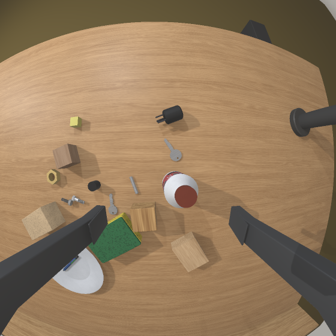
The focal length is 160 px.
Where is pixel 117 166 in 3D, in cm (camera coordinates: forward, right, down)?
(35.0, -11.1, -0.3)

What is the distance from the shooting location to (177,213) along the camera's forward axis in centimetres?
36.3

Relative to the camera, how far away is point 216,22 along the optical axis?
967 mm

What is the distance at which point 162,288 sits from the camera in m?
0.37

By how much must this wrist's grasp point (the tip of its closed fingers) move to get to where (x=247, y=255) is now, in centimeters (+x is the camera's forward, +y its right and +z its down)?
(28.5, 22.8, 22.2)

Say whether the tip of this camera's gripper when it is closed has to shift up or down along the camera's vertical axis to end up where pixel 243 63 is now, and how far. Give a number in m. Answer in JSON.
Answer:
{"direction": "up", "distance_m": 0.329}

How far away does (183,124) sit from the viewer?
0.36 metres

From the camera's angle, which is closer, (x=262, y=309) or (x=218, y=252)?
(x=218, y=252)

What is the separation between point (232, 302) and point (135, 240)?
1.381ft

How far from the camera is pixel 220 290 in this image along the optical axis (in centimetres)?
38.1

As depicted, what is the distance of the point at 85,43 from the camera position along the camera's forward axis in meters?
0.33

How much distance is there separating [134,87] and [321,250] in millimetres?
2398

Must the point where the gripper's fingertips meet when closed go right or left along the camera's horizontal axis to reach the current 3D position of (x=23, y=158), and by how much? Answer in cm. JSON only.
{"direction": "left", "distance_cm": 40.3}

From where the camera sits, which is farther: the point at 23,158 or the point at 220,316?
the point at 220,316

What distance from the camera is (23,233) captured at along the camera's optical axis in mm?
333

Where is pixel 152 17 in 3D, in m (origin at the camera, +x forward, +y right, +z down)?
(0.929, -0.131, -1.243)

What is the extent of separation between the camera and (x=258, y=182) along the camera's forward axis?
0.38 m

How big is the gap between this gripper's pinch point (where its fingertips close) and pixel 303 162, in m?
0.52

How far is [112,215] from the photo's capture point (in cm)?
35.2

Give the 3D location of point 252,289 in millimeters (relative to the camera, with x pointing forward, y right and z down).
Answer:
(392, 289, 413)

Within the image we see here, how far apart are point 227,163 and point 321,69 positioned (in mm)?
2201

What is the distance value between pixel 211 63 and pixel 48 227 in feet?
1.85

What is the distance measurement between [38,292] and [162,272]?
51.0 cm

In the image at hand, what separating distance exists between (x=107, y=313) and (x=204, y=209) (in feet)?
1.58
